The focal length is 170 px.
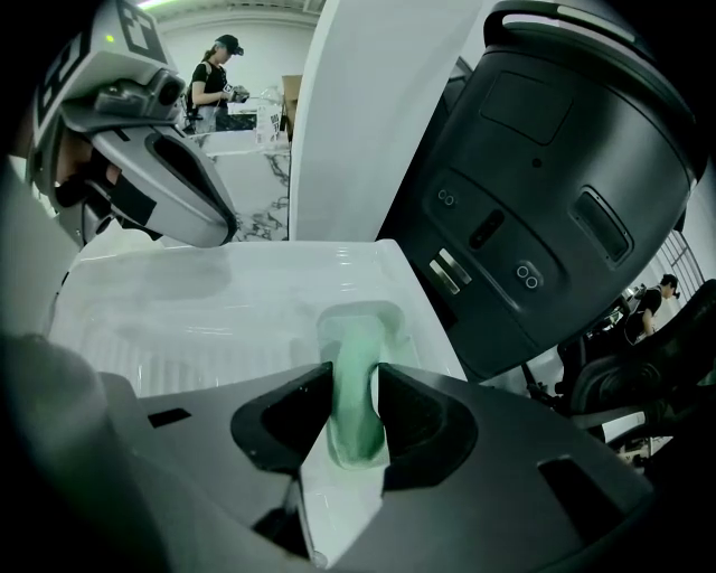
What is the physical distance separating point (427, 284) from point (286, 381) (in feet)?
1.365

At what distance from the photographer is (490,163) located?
22.8cm

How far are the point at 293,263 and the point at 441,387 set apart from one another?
16.7 centimetres

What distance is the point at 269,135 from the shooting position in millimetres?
329

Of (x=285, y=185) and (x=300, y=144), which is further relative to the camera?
(x=285, y=185)

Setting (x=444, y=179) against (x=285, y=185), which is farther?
(x=285, y=185)

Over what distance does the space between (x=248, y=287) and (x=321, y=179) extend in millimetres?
264

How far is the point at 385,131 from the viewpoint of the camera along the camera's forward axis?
260 mm

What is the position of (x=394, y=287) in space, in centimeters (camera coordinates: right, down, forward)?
(4.0, 0.4, 18.4)

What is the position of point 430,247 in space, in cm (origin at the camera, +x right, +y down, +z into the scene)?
(17.7, -8.7, 39.5)

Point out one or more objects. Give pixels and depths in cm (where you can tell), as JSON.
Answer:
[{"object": "translucent soap dish", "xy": [386, 319], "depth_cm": 16.2}, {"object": "person", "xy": [213, 72]}, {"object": "tall dark grey machine", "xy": [559, 167]}]

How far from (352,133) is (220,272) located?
12.20 inches

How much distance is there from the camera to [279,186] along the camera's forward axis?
0.423 m

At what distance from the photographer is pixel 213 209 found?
81mm

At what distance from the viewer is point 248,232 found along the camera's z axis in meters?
0.494

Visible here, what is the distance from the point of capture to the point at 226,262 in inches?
6.04

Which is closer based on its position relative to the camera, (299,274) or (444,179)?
(299,274)

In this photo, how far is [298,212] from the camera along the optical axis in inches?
13.61
